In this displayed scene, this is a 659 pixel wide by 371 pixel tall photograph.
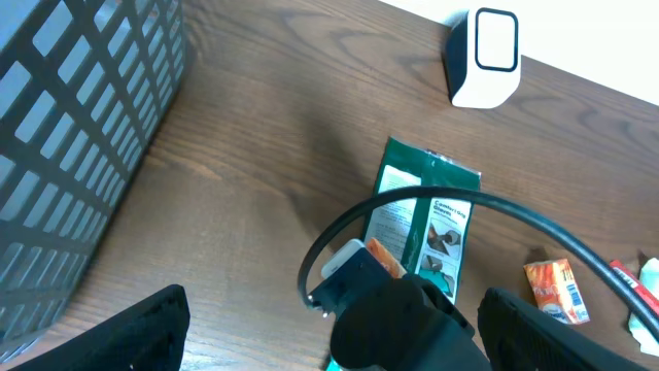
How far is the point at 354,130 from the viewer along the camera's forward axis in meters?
0.452

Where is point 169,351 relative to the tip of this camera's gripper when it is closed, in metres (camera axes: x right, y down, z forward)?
(-0.041, 0.009, -0.010)

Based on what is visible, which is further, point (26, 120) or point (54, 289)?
point (54, 289)

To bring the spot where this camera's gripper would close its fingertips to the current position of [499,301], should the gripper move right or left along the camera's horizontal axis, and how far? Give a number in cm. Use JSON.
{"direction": "right", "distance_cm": 4.4}

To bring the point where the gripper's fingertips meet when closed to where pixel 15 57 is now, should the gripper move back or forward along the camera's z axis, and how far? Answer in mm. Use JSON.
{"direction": "forward", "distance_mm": 53}

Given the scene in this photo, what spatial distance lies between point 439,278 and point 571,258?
0.752 feet

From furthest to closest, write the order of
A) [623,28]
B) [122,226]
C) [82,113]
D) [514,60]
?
[623,28] > [514,60] > [122,226] > [82,113]

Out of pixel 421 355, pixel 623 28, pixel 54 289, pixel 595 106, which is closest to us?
pixel 421 355

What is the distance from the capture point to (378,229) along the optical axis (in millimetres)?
408

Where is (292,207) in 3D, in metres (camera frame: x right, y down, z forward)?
(-0.048, 0.025, 0.401)

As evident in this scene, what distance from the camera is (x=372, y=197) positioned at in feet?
1.363

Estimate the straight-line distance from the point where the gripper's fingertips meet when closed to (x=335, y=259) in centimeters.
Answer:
17.1

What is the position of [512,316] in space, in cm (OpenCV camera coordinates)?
(4.3, 3.1, 7.9)

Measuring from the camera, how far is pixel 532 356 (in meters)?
0.073

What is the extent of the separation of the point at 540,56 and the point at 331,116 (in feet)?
1.334

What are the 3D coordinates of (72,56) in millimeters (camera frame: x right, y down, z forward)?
(-145, -73, 184)

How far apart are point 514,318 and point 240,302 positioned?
0.326 meters

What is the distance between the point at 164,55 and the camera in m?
0.310

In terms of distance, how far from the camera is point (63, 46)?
17.4 centimetres

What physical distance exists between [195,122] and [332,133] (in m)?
0.170

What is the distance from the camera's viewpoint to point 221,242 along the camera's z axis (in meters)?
0.370

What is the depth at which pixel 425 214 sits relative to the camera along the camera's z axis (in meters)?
0.427

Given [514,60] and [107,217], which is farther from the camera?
[514,60]

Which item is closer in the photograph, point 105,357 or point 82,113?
point 105,357

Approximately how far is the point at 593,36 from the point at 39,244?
28.82 inches

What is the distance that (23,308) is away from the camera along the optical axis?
0.235 meters

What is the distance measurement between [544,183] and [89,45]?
0.566m
